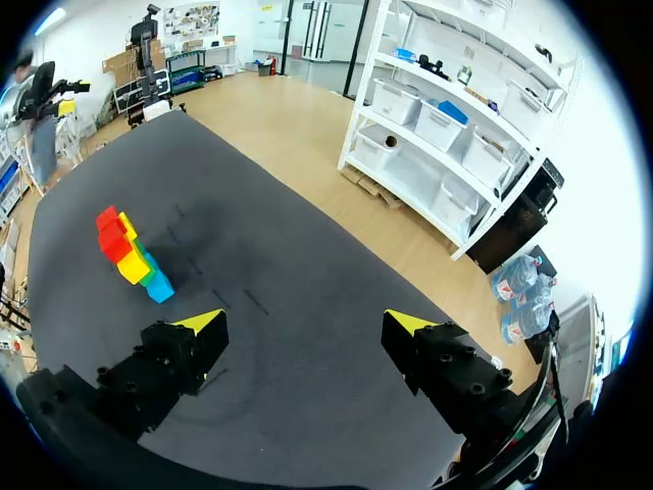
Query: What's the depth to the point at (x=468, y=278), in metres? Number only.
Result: 1.17
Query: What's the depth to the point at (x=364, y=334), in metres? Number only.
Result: 0.26
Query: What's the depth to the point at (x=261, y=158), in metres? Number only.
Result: 1.55
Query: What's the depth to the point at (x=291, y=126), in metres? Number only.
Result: 1.91
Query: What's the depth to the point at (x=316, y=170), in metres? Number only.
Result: 1.55
